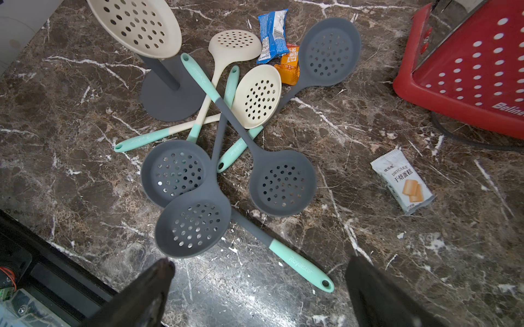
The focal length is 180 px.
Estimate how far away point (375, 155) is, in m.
0.30
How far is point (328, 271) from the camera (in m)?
0.27
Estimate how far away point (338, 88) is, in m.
0.34
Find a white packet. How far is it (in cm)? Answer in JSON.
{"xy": [402, 181], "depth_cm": 27.2}
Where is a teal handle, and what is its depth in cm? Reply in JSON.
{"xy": [299, 264], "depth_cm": 25.8}
